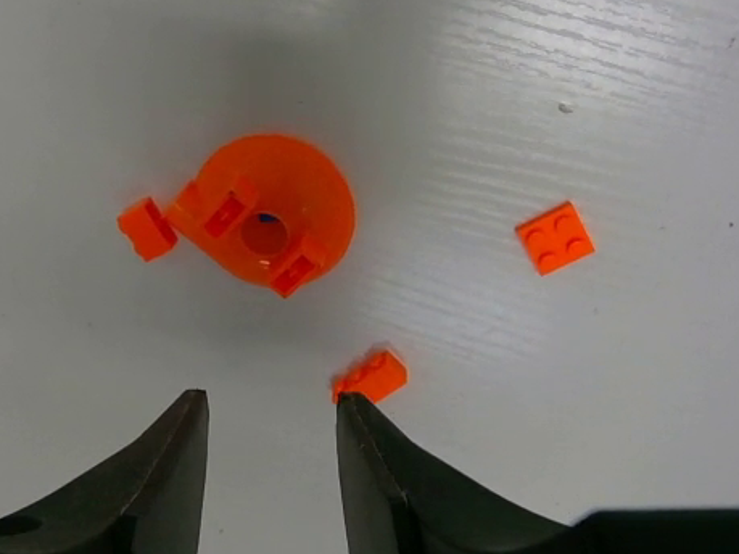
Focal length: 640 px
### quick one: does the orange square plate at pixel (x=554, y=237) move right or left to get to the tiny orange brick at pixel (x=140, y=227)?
left

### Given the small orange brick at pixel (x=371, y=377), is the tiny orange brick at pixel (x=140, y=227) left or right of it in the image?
left

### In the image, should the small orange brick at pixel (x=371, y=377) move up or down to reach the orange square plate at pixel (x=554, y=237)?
up

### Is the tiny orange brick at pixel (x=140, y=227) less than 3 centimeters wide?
yes

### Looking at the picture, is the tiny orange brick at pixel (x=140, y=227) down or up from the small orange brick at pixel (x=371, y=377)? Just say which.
up

